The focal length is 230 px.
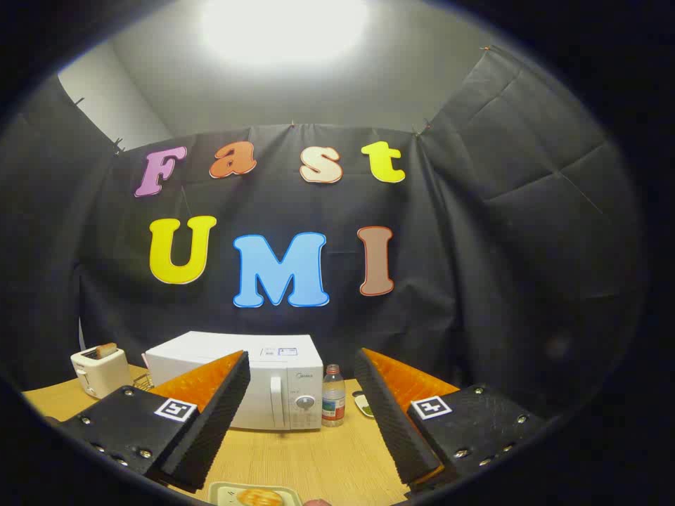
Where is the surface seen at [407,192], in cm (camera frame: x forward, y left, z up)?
(92.9, -30.5, 29.4)

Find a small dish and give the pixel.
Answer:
(363, 404)

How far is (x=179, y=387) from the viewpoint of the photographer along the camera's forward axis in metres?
0.073

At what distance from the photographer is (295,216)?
0.846 m

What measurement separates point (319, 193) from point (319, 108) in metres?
1.714

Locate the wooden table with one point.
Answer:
(306, 457)

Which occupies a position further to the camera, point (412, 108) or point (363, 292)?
point (412, 108)

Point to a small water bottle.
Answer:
(333,397)

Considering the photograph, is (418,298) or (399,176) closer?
(418,298)

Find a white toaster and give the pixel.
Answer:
(100,370)

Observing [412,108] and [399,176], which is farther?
[412,108]

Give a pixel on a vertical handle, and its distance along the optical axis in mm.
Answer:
(275,400), 345 mm

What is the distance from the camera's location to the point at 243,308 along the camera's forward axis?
74.0cm

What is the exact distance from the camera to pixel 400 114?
1924 mm

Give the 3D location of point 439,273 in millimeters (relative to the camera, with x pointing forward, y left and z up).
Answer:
(829, -395, -87)

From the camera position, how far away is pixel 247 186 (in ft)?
2.804

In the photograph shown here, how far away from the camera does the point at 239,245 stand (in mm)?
780

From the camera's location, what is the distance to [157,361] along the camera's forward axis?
310 mm

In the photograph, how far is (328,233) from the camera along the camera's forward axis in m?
0.847

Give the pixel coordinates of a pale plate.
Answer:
(223, 493)

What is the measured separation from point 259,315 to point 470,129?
1.194m

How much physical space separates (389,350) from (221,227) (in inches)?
33.01

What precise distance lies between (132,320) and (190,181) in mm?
731
